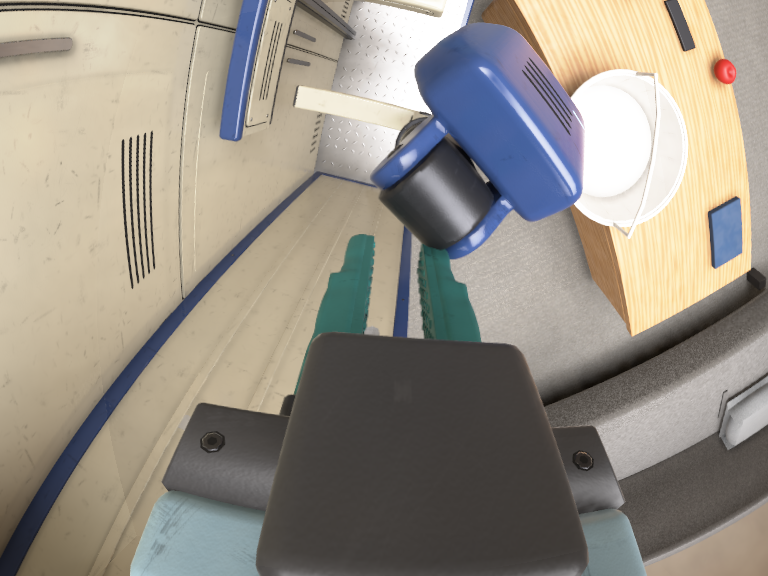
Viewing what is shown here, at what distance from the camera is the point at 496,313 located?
5.071ft

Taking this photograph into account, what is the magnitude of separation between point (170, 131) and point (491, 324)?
1.479 metres

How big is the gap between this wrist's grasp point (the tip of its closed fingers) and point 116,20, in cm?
28.9

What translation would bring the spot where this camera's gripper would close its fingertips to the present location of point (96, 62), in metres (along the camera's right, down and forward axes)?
(-0.225, -0.156, 0.011)

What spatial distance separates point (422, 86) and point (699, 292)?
4.548ft

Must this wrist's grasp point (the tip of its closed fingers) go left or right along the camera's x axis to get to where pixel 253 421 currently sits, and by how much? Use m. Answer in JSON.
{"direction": "left", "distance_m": 0.029}

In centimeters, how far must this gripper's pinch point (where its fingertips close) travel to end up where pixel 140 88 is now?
28.8

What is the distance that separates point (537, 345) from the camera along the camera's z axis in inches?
63.69

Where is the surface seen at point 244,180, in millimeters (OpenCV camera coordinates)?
(-237, -183, 573)

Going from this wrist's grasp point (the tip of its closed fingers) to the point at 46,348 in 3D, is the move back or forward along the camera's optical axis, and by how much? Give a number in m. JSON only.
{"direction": "forward", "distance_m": 0.039}

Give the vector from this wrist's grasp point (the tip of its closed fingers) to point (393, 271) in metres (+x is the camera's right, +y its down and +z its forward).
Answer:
(0.012, -0.015, 0.523)

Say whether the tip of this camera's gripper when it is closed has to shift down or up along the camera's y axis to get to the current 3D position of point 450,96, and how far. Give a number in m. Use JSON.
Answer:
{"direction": "up", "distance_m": 0.056}

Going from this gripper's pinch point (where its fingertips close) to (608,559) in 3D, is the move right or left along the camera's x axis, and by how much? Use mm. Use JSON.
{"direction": "right", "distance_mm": 29}

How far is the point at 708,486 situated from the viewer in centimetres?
117.8

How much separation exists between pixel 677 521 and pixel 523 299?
1496 mm

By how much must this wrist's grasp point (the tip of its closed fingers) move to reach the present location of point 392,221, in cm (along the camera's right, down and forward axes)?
(1.6, -15.2, 74.5)

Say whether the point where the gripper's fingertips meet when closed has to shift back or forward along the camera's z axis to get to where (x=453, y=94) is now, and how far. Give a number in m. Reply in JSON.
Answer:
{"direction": "back", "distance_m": 0.047}

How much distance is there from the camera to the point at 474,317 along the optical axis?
11.3 cm

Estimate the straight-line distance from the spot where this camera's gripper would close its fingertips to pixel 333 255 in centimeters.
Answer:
53.0

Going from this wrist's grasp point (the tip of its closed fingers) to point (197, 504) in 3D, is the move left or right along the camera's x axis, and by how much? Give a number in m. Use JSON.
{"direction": "left", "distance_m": 0.034}
